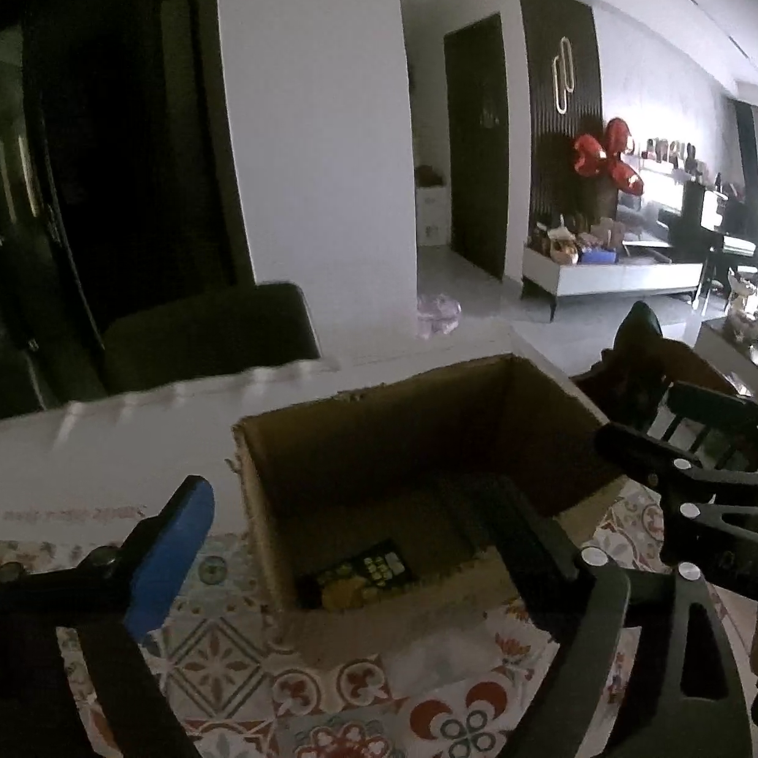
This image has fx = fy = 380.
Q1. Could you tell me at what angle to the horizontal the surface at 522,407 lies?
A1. 87°

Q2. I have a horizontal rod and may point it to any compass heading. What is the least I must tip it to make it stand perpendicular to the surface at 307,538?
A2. 82°

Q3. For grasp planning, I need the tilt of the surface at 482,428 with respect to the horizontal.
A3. 90°

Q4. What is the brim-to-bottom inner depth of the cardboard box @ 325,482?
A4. 13.6 cm

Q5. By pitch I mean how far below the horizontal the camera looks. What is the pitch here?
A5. 36°

